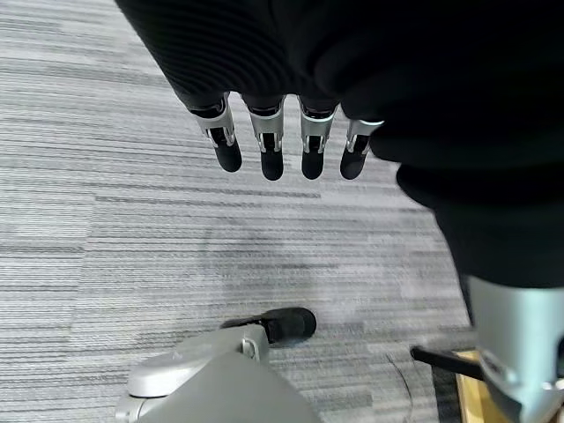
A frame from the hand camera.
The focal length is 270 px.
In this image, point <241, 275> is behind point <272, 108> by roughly 414 mm.
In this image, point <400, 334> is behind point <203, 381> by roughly 445 mm.
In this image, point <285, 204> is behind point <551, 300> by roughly 518 mm.
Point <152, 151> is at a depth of 565 mm.
